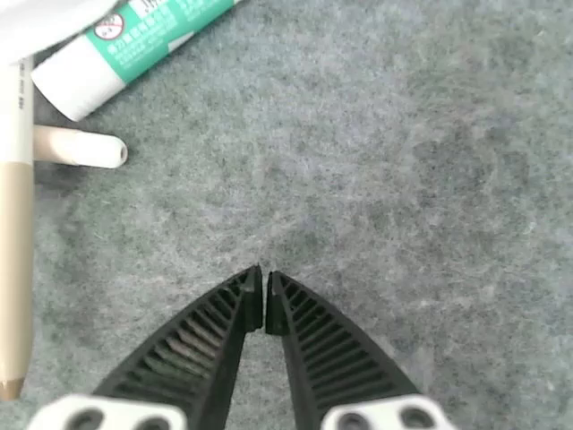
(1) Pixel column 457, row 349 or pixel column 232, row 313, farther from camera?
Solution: pixel column 457, row 349
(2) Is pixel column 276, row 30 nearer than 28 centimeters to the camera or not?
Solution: yes
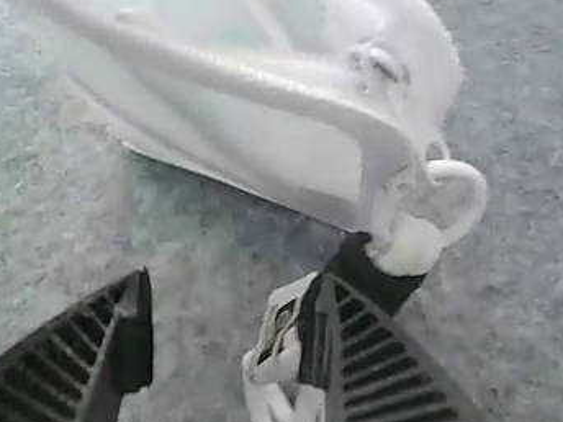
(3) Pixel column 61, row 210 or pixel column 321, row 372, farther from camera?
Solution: pixel column 61, row 210
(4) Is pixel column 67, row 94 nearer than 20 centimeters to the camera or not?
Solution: no
